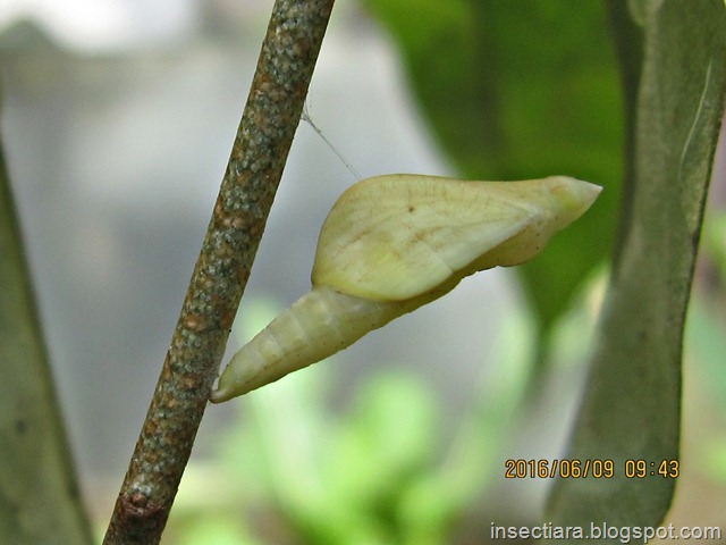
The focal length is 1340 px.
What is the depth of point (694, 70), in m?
0.077
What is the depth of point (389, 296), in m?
0.083
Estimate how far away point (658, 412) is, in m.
0.084
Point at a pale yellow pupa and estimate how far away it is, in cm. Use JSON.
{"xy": [401, 259], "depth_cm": 8.3}
